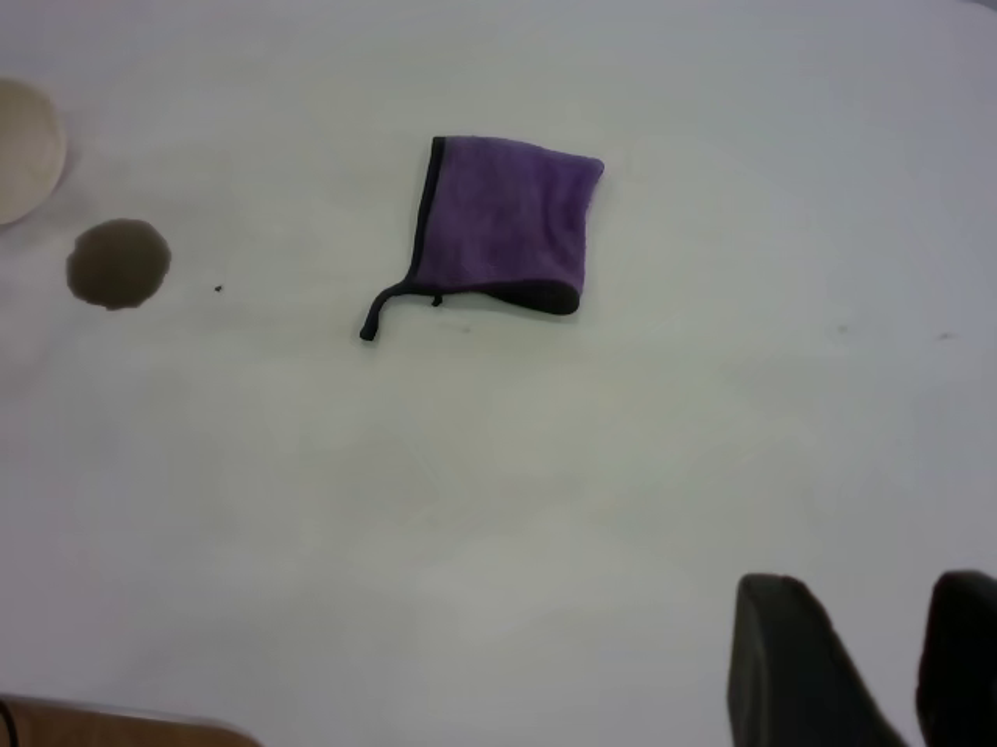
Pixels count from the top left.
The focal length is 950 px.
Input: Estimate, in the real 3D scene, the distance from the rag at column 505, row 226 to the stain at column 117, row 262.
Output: ~0.234 m
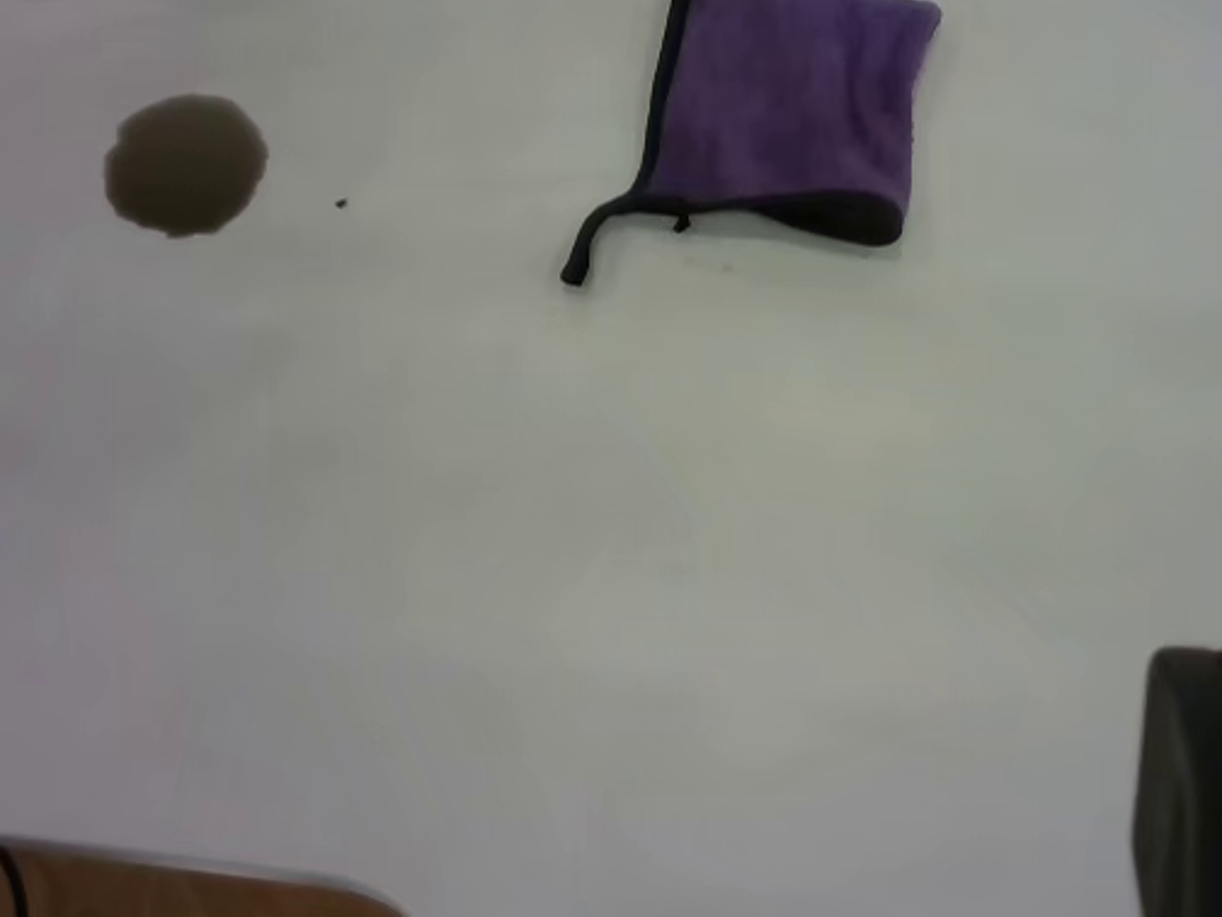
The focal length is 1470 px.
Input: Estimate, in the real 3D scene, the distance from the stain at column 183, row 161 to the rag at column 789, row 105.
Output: ~0.235 m
